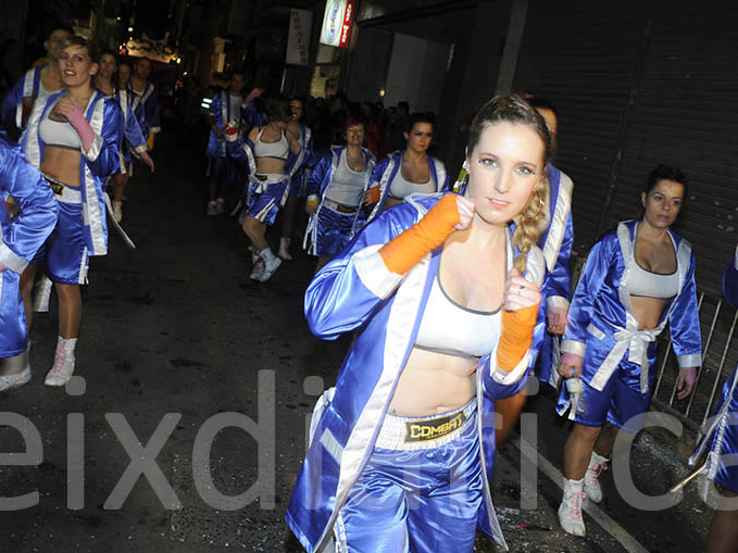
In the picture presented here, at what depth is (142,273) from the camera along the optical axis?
8400mm

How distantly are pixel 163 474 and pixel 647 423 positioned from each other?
3.93 meters

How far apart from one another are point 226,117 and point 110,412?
8661mm

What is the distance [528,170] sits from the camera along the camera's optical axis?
2338mm

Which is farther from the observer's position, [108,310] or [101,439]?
[108,310]

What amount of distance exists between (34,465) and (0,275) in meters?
1.23

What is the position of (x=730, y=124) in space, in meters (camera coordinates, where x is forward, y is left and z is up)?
(7.09, -3.67, 1.54)

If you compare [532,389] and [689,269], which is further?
[532,389]

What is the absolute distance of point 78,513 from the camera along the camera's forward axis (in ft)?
12.4

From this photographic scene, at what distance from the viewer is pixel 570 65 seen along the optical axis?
10029 mm

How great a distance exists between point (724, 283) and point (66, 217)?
14.1 feet

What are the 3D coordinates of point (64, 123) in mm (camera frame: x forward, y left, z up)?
(5113, 2124, 1073)

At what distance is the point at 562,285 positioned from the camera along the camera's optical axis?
400 centimetres

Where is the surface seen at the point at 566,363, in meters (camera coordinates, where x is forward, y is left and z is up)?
(4.19, -1.17, -0.51)

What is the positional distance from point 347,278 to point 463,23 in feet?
44.5

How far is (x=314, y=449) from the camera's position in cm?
251

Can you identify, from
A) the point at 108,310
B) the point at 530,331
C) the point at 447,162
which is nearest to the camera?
the point at 530,331

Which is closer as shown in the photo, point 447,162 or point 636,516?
point 636,516

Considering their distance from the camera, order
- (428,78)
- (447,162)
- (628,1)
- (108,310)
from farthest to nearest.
(428,78)
(447,162)
(628,1)
(108,310)

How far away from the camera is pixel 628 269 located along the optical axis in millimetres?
4158

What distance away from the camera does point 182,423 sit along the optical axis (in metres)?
4.90

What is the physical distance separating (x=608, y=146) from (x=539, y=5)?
10.6ft

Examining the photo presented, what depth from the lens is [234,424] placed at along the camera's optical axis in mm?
5030
